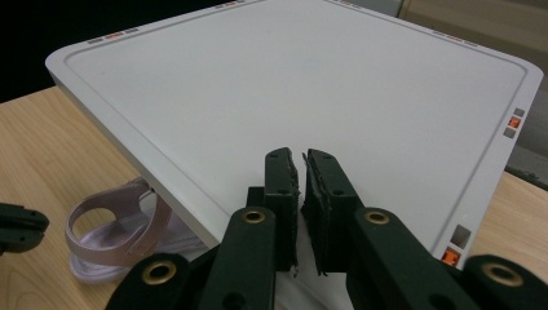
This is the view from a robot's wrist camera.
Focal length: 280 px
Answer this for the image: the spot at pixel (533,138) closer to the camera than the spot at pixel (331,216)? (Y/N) N
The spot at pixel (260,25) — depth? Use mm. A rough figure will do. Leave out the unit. 226
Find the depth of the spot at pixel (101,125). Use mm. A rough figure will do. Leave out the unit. 135
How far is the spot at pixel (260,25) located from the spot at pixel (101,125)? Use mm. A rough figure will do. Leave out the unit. 148
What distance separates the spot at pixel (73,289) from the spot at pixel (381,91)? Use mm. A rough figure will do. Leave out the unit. 290
